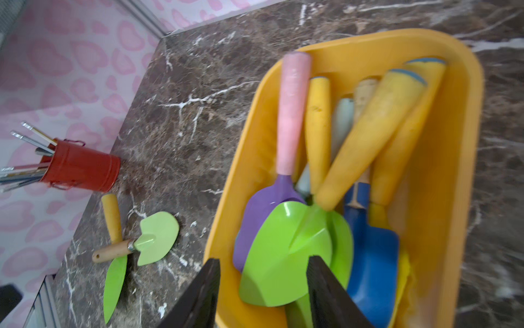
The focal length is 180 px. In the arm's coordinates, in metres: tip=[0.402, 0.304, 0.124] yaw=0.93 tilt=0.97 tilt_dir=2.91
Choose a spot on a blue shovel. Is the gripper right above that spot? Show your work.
Blue shovel: at (371, 249)
Spot straight below the gripper: (305, 260)
Error right in the picture ≈ 0.051 m
Error up in the picture ≈ 0.009 m
Picture right, in the arm's axes = (cos(yaw), sin(yaw)) = (cos(0.93), sin(0.93)) = (0.598, 0.802)
Picture up, in the arm's axes = (-sin(yaw), cos(yaw)) = (-0.802, 0.598)
Move = error right × picture right + error up × picture up = 0.051 × (0.598, 0.802) + 0.009 × (-0.802, 0.598) = (0.023, 0.046) m
New position = tip + move = (0.402, 0.304) + (0.023, 0.046) = (0.425, 0.350) m
Distance to move = √(0.023² + 0.046²) = 0.051 m
Lined up (within 0.02 m)? 0.051 ≥ 0.02, so no
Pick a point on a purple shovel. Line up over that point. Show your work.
Purple shovel: at (263, 204)
Spot straight below the gripper: (305, 260)
Error right in the picture ≈ -0.040 m
Error up in the picture ≈ 0.049 m
Picture right, in the arm's axes = (cos(yaw), sin(yaw)) = (cos(0.93), sin(0.93)) = (0.598, 0.802)
Picture up, in the arm's axes = (-sin(yaw), cos(yaw)) = (-0.802, 0.598)
Move = error right × picture right + error up × picture up = -0.040 × (0.598, 0.802) + 0.049 × (-0.802, 0.598) = (-0.063, -0.003) m
New position = tip + move = (0.402, 0.304) + (-0.063, -0.003) = (0.339, 0.301) m
Distance to move = √((-0.063)² + (-0.003)²) = 0.063 m
Already lined up (within 0.02 m)? 0.063 ≥ 0.02, so no
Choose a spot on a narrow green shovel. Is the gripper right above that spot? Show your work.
Narrow green shovel: at (115, 278)
Spot straight below the gripper: (305, 260)
Error right in the picture ≈ -0.360 m
Error up in the picture ≈ -0.041 m
Picture right, in the arm's axes = (cos(yaw), sin(yaw)) = (cos(0.93), sin(0.93)) = (0.598, 0.802)
Picture up, in the arm's axes = (-sin(yaw), cos(yaw)) = (-0.802, 0.598)
Move = error right × picture right + error up × picture up = -0.360 × (0.598, 0.802) + (-0.041) × (-0.802, 0.598) = (-0.182, -0.313) m
New position = tip + move = (0.402, 0.304) + (-0.182, -0.313) = (0.220, -0.009) m
Distance to move = √((-0.182)² + (-0.313)²) = 0.362 m
Lined up (within 0.02 m)? 0.362 ≥ 0.02, so no
